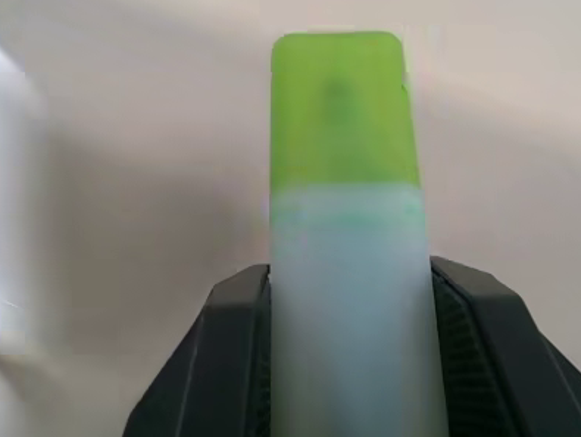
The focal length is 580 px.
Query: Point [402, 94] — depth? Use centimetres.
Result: The camera is 10.2 cm from point [402, 94].
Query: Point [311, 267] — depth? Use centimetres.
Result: The camera is 8.5 cm from point [311, 267].
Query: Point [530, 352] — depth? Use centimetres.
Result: The camera is 6.4 cm from point [530, 352].
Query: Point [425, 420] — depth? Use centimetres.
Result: The camera is 7.5 cm from point [425, 420].
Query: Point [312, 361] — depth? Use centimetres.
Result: The camera is 7.9 cm from point [312, 361].
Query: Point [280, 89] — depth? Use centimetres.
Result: The camera is 10.2 cm from point [280, 89].
